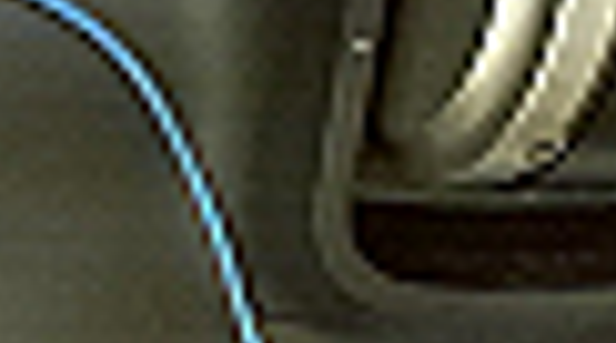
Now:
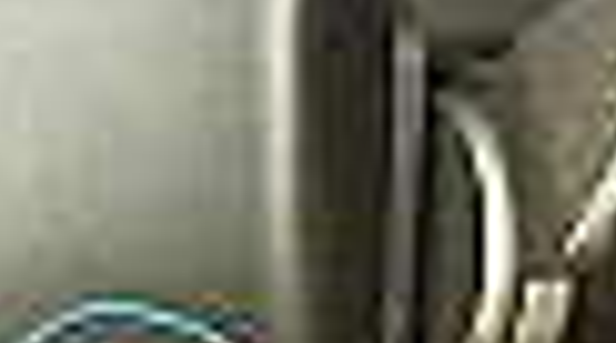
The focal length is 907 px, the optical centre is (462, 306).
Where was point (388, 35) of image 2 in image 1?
out of view
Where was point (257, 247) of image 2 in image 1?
out of view
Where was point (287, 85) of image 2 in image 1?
out of view
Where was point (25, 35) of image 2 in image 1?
out of view
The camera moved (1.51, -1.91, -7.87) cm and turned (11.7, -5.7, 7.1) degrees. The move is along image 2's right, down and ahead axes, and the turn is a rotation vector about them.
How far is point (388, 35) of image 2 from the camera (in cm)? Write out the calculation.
Same point in image 1: out of view, so can't triangulate
Depth by eye: about 31.6 cm
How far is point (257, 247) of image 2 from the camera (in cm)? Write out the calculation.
Same point in image 1: out of view, so can't triangulate
Depth by eye: about 33.8 cm
